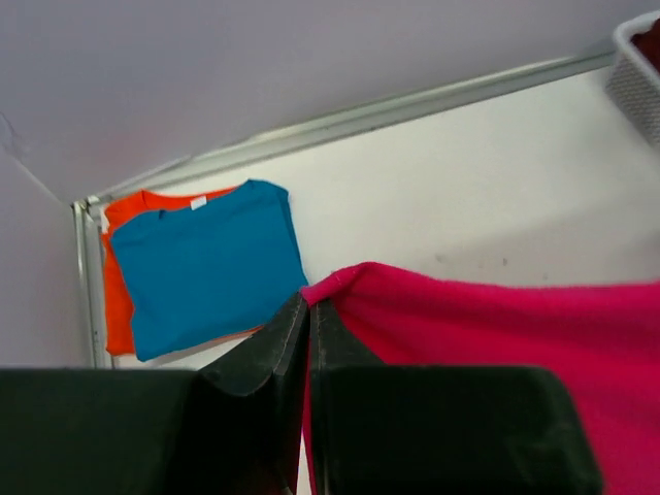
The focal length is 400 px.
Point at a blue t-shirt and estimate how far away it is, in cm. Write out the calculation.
Position in the image: (209, 270)
Edge pixels: (128, 291), (295, 241)
Span in the image = √((295 − 128)² + (291 − 241)²) = 174 px
Actual span ≈ 23.8 cm
Depth = focal length × actual span / span in the image = 400 × 23.8 / 174 = 54.7 cm
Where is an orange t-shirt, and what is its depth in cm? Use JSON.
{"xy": [127, 208], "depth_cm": 63.0}
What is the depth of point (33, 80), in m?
0.48
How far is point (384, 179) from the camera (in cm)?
66.2
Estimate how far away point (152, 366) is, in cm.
55.1
